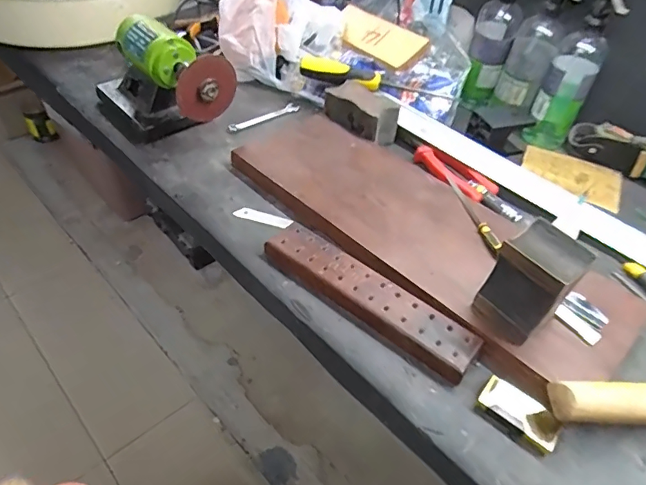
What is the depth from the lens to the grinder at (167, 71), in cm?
68.4
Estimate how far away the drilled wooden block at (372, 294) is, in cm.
50.5
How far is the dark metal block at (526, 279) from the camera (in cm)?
45.1
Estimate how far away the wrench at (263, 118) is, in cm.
76.1
